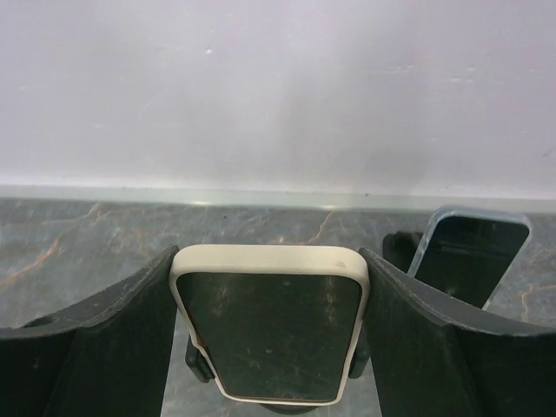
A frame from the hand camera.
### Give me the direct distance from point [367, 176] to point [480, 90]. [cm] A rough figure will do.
16 centimetres or so.

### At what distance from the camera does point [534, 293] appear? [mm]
About 384 millimetres.

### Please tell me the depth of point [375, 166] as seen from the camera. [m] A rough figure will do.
Close to 0.42 metres.

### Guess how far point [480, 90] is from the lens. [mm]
I'd estimate 319 millimetres.

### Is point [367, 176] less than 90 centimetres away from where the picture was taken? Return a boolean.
True

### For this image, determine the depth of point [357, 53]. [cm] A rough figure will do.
Roughly 29 centimetres from the viewpoint.

